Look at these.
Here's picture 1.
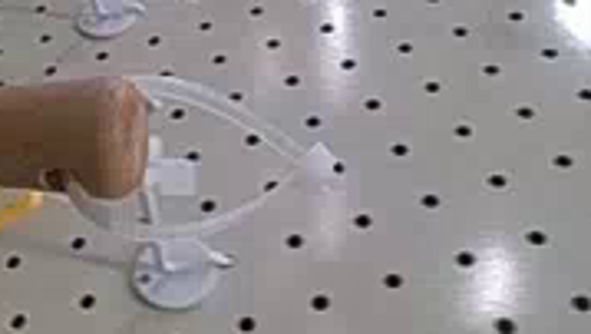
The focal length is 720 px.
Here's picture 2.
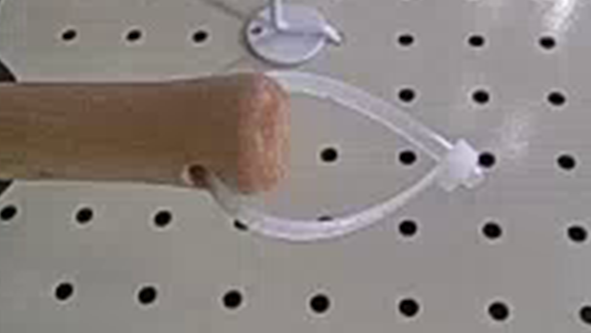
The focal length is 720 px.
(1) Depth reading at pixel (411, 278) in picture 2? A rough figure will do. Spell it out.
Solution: nine inches
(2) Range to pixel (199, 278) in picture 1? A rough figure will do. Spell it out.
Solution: eleven inches
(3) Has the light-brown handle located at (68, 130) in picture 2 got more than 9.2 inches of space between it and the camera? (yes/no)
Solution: no
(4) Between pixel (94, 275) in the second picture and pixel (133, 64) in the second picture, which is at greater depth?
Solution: pixel (133, 64) in the second picture
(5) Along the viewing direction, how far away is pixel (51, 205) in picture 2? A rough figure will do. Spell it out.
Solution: ten inches
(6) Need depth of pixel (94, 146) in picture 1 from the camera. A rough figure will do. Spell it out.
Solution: four inches
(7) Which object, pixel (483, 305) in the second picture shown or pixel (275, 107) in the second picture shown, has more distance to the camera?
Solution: pixel (483, 305) in the second picture shown
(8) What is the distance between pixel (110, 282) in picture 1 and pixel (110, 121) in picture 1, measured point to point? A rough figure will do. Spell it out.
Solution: eight inches
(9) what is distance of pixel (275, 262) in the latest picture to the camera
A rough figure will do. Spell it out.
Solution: ten inches
